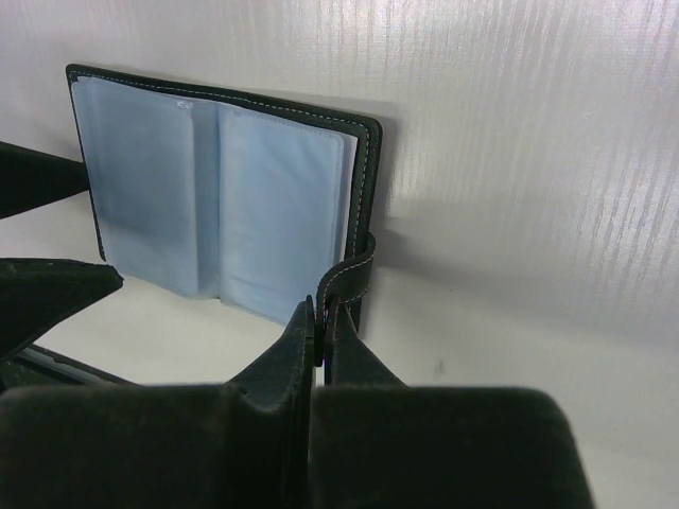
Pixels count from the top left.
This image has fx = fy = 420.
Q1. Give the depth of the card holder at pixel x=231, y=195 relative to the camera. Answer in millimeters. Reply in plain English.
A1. The distance between the lens and the card holder at pixel x=231, y=195 is 174 millimeters.

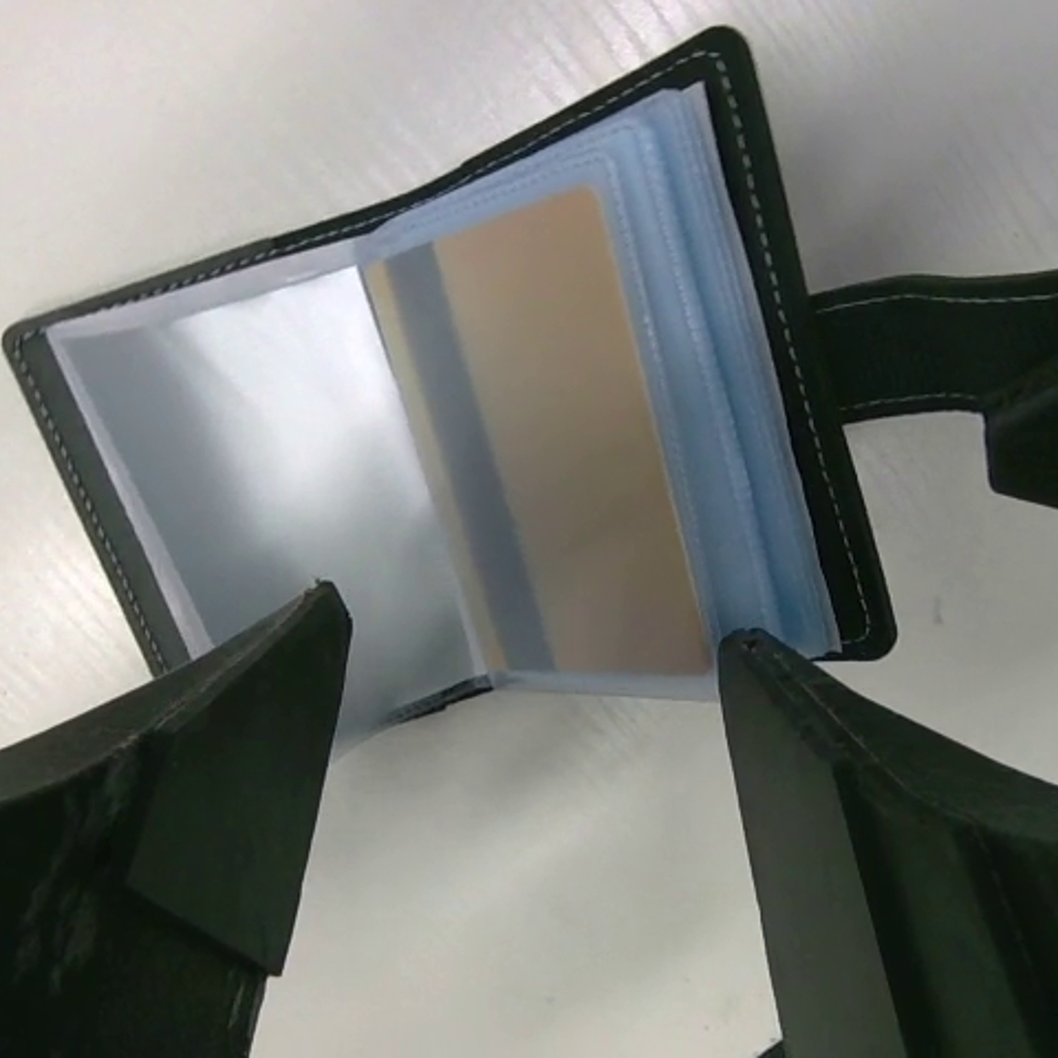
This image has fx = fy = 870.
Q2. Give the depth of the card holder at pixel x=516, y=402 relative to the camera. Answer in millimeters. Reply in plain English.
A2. The distance between the lens and the card holder at pixel x=516, y=402 is 154 millimeters.

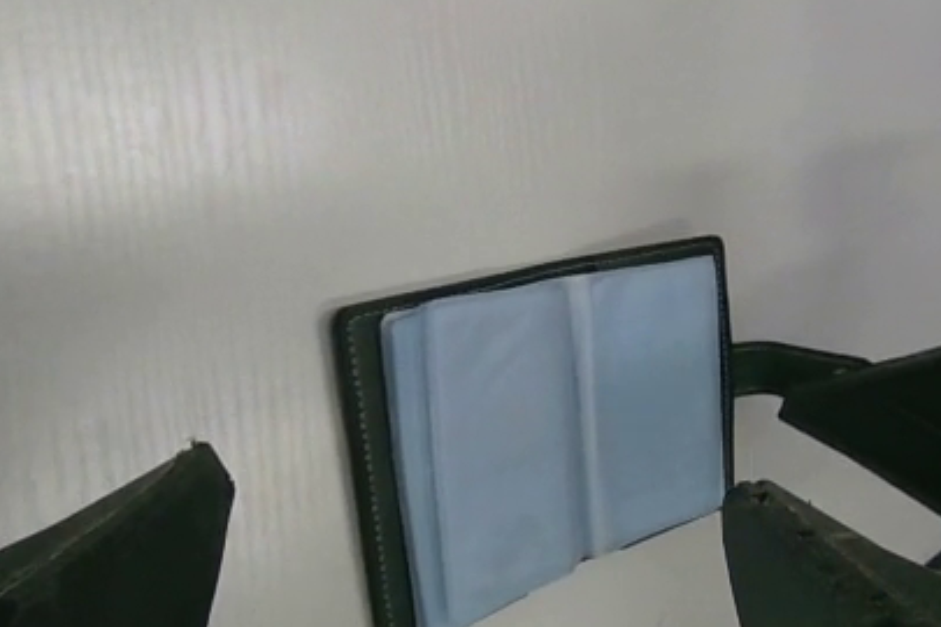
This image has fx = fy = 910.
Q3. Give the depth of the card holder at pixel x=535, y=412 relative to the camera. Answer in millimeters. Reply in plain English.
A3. The distance between the lens and the card holder at pixel x=535, y=412 is 281 millimeters.

